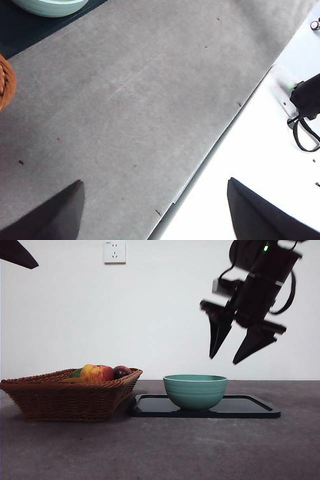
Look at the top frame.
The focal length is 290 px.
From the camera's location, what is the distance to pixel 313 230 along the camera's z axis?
8.2 centimetres

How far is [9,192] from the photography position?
0.921 ft

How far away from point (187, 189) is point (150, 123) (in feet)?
0.315

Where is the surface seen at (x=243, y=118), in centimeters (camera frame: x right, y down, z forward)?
(12.8, -0.3, 45.4)

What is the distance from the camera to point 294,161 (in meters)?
0.468

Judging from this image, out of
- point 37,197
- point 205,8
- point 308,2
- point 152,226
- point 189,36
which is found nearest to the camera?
point 37,197

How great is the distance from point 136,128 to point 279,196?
237mm

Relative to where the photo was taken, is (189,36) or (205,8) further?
(205,8)

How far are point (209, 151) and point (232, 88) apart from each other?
12.2 cm

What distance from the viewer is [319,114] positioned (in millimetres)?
537

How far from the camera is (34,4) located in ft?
1.043

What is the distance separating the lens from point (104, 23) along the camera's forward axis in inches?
15.74

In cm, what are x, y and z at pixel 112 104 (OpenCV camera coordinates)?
(-5.8, -1.9, 36.2)

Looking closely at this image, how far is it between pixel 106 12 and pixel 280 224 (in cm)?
38.6

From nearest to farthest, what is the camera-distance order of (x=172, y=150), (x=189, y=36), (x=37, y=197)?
(x=37, y=197)
(x=172, y=150)
(x=189, y=36)

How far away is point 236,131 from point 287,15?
33.3cm

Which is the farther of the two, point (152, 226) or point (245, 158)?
point (245, 158)

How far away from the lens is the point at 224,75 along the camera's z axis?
1.540 ft

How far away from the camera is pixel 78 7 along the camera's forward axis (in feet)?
1.159

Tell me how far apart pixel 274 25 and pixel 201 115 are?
29.5 centimetres

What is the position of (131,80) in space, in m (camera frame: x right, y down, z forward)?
(-0.038, -0.052, 0.386)

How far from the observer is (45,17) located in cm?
35.8

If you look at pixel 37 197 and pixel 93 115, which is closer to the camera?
pixel 37 197
